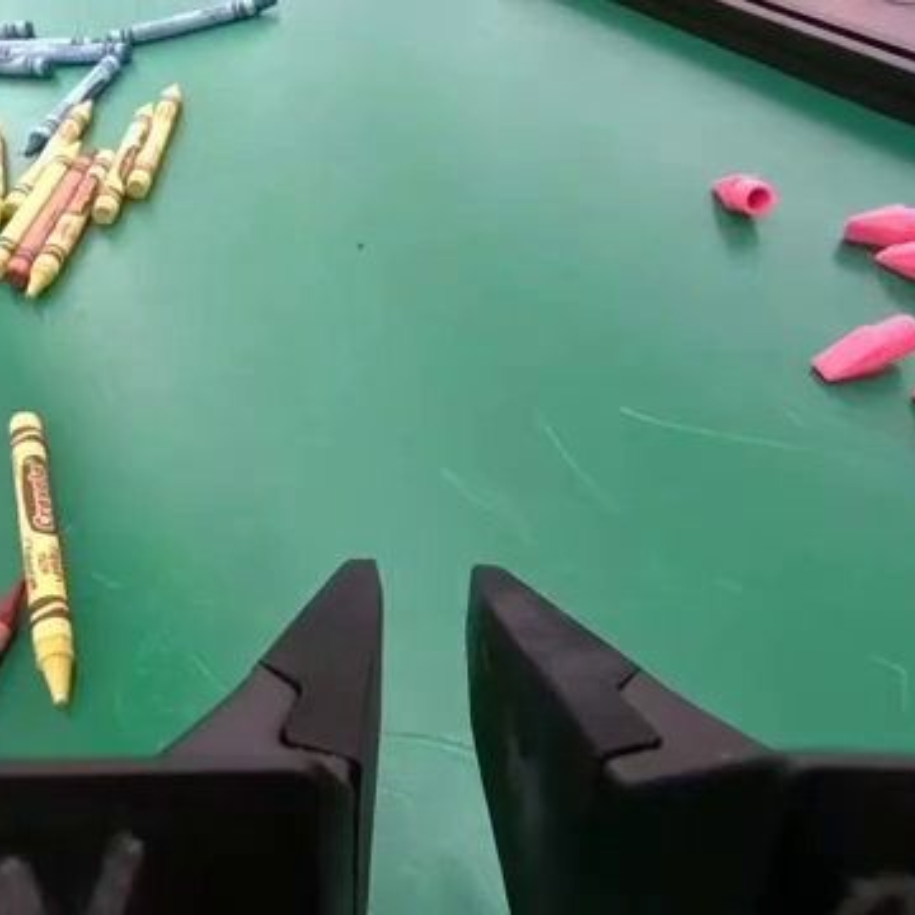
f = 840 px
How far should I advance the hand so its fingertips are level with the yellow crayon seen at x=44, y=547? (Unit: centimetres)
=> 9.4 centimetres
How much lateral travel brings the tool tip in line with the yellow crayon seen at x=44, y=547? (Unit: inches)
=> 3.5 inches left
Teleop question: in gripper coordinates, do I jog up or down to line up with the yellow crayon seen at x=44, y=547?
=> down
